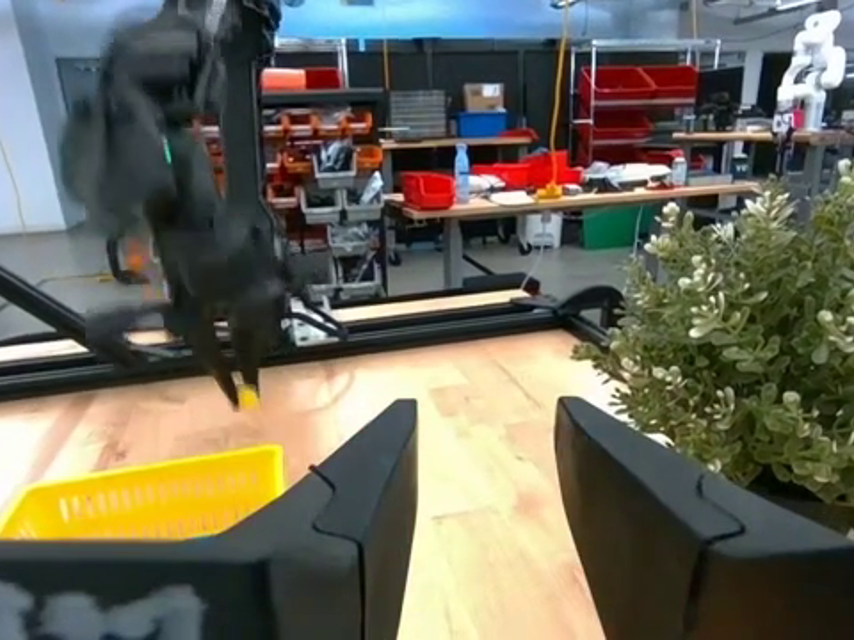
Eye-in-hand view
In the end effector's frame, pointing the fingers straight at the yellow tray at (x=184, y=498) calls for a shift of 166 mm left and 175 mm down.
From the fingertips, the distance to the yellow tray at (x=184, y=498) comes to 314 mm.
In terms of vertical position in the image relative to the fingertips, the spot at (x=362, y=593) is further down.
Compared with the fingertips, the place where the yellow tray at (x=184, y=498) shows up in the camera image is lower.
